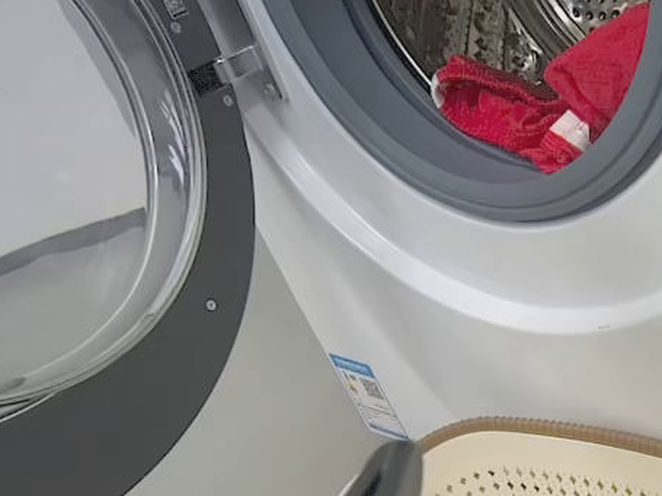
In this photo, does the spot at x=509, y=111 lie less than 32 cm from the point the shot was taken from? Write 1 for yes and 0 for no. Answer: 0
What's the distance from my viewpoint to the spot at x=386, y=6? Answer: 57.9 cm
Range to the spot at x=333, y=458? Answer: 80.1 cm
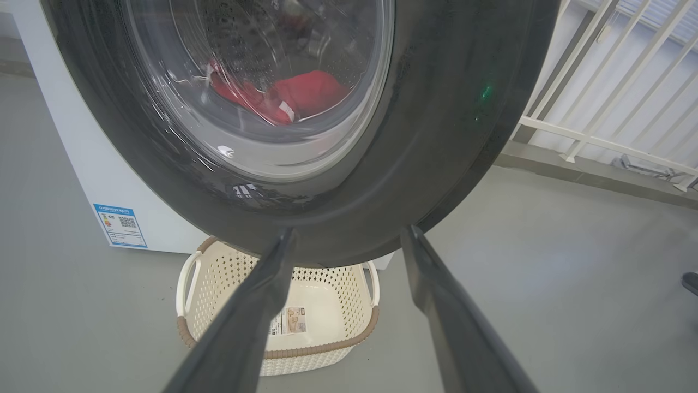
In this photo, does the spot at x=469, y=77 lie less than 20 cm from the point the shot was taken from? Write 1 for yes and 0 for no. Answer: 1
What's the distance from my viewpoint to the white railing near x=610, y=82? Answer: 115.7 cm
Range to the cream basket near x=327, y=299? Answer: 54.5 cm
